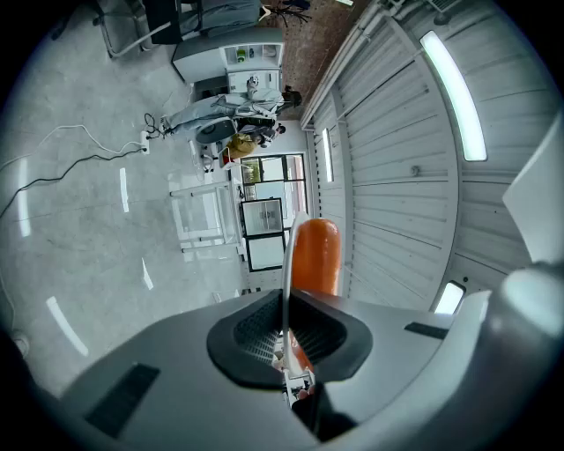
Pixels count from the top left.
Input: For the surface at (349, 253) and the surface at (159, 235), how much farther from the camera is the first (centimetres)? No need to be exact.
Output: 173
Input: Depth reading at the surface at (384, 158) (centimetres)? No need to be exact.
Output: 156
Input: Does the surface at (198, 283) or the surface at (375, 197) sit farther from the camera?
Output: surface at (375, 197)
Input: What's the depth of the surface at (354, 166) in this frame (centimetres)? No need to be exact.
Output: 227
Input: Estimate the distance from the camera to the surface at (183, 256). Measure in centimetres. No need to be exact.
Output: 135
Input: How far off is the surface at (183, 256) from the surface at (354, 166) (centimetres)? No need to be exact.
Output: 311
